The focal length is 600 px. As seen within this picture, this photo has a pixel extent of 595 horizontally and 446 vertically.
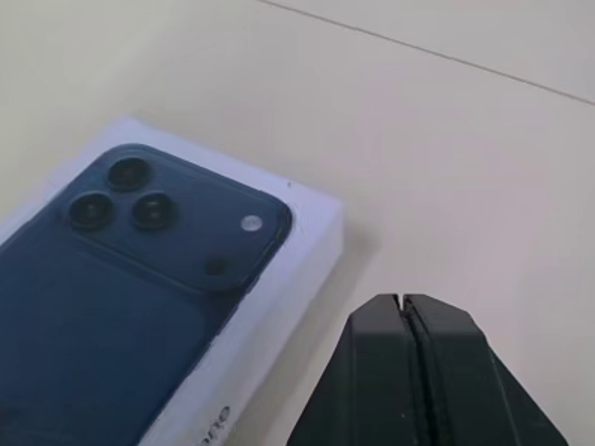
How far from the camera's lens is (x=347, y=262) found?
0.629ft

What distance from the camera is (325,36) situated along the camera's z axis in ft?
0.944

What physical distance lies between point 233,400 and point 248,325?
0.020 metres

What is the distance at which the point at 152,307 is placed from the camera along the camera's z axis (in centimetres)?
15.7

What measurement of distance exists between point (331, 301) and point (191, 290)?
0.147 ft

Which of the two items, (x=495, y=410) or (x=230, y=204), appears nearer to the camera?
(x=495, y=410)

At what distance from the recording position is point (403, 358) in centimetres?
7.0

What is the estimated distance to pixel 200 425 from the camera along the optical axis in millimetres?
142

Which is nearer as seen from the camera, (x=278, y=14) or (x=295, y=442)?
(x=295, y=442)

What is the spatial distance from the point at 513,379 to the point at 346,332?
22 mm

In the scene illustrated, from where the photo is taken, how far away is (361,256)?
194mm

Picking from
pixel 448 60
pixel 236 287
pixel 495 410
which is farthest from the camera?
pixel 448 60

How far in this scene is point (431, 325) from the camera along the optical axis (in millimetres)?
77

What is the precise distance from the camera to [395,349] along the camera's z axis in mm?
71

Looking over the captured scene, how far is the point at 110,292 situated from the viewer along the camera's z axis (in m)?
0.161

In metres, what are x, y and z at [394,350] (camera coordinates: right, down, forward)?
(0.012, 0.016, 0.071)

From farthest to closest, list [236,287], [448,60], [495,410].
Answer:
[448,60] > [236,287] > [495,410]

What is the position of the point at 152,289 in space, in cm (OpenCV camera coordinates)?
(-3.8, 1.8, 16.0)

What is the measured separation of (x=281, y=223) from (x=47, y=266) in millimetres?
66

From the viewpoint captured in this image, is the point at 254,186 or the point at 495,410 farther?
the point at 254,186

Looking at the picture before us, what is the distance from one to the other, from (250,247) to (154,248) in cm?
2.7

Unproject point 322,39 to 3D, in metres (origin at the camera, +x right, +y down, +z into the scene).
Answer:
(0.012, -0.086, 0.286)

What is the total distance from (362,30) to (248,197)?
0.144m
